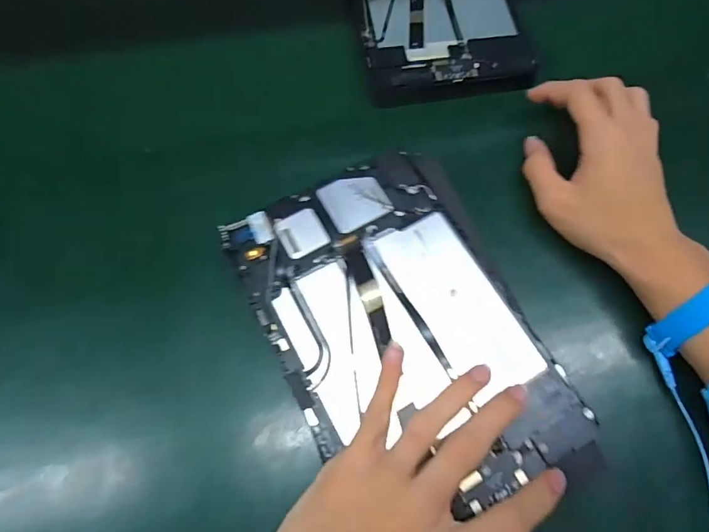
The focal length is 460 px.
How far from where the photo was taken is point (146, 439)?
494mm

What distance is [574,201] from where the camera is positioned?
1.011ft

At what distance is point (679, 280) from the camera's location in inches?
10.70

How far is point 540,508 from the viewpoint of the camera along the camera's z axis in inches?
9.45

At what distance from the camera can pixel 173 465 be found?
513mm

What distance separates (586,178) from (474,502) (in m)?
0.222

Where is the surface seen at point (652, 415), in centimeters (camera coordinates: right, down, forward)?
(20.5, 10.2, 29.6)

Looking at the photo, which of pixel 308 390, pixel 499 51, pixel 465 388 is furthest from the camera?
pixel 499 51

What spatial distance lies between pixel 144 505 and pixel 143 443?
0.190ft

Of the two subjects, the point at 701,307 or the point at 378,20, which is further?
the point at 378,20

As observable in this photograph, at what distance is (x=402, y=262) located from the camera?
1.041ft

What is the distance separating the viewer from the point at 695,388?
280mm

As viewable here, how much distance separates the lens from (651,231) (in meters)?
0.281

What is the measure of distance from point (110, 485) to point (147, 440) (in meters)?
0.045

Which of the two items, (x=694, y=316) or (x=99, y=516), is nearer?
(x=694, y=316)

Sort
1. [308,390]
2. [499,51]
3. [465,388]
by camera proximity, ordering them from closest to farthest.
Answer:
[465,388] < [308,390] < [499,51]

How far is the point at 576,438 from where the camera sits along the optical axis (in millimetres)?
265

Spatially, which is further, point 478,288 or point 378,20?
point 378,20

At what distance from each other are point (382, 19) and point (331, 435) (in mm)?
351

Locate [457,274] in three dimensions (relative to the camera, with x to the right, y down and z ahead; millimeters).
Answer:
(74, 5, 312)

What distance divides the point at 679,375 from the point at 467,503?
0.549 feet

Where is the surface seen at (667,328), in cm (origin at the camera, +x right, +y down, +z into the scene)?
(20.8, 4.1, 28.1)
